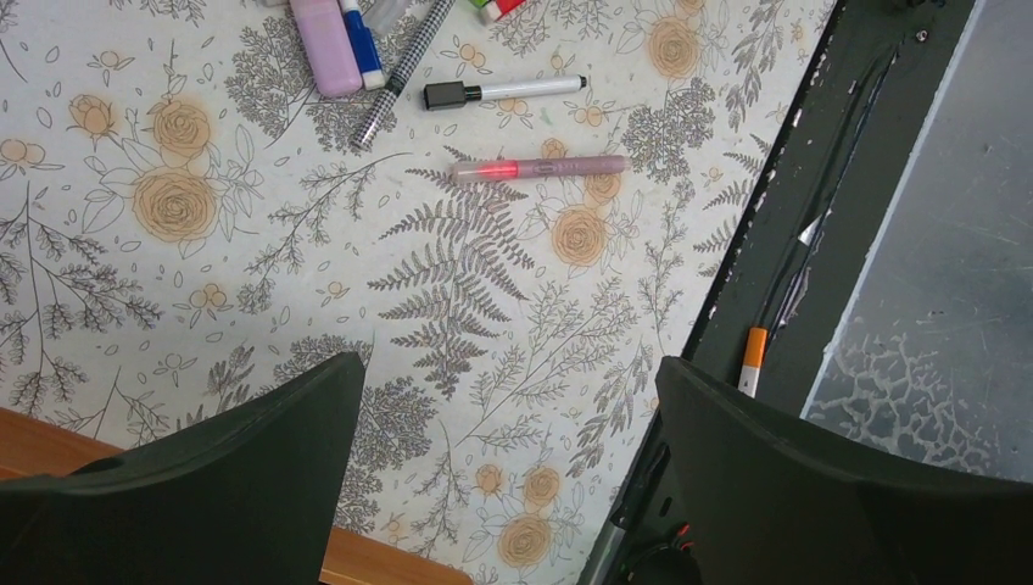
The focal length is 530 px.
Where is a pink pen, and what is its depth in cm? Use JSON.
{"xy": [324, 57], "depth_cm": 27.8}
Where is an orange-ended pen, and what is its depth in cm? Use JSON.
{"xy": [758, 334], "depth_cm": 40.0}
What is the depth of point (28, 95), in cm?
25.5
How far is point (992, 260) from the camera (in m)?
0.482
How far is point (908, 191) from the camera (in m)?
0.439
